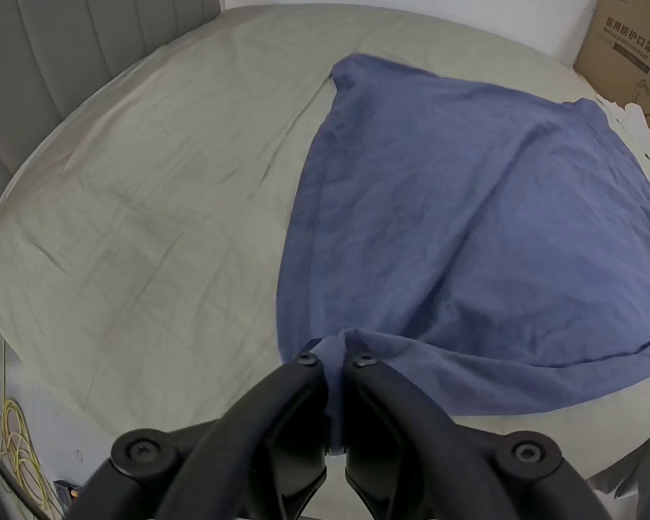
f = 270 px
Question: What's the range from the camera to the blue shirt seen at (463,213)? (Unit: meters)
Answer: 0.210

Question: What's the range from the camera to the point at (341,275)? (Unit: meters)
Answer: 0.182

Question: What's the range from the camera to the point at (440,195)? (Unit: meters)
Answer: 0.219

